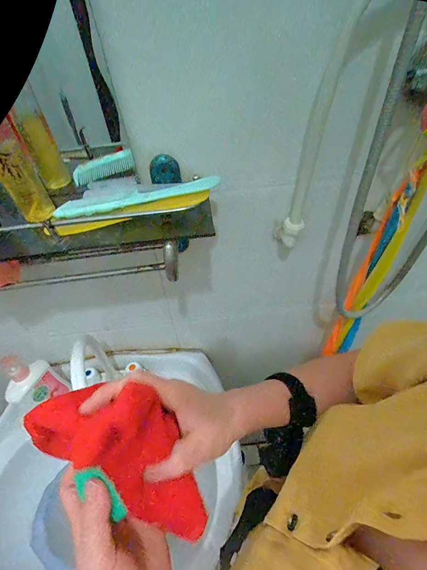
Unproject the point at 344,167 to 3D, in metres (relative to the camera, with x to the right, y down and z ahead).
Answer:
(0.191, -0.171, 0.424)

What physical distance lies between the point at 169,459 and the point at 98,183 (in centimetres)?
36.2

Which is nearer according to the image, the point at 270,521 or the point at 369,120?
the point at 270,521

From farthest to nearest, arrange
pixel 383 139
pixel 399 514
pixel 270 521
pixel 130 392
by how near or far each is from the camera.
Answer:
1. pixel 383 139
2. pixel 270 521
3. pixel 130 392
4. pixel 399 514

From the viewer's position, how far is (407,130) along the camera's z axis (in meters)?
0.34

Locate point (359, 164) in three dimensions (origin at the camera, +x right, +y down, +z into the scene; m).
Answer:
(0.210, -0.173, 0.420)

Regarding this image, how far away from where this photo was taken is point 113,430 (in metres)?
0.21

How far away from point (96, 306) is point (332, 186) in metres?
0.49

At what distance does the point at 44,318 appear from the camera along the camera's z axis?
61.3cm

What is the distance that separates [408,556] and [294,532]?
0.338ft

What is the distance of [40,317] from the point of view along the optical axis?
611mm

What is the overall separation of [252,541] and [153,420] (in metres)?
0.16

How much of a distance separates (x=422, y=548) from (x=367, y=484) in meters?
0.05

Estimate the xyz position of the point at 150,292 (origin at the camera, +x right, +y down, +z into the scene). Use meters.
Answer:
(-0.126, 0.015, 0.584)

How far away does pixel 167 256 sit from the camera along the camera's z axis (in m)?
0.35

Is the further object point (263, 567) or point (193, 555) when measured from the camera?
point (193, 555)

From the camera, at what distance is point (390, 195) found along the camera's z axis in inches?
17.70

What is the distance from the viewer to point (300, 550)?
21.5 centimetres

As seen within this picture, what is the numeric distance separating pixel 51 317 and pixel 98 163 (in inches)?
13.68

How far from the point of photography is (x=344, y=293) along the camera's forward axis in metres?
0.63

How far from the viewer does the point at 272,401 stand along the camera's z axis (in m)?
0.32

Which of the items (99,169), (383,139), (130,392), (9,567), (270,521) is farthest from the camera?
(9,567)

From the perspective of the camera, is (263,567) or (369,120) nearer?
(263,567)
